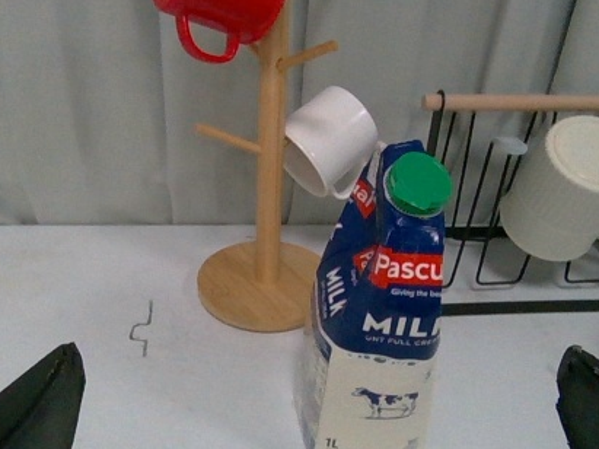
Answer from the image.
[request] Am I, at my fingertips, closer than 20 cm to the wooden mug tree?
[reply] No
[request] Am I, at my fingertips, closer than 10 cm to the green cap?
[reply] No
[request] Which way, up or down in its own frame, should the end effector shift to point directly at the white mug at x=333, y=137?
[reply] Down
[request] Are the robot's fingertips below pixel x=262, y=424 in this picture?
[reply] No
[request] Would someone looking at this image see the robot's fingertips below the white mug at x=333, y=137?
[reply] Yes
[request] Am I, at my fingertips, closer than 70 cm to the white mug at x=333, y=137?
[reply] Yes
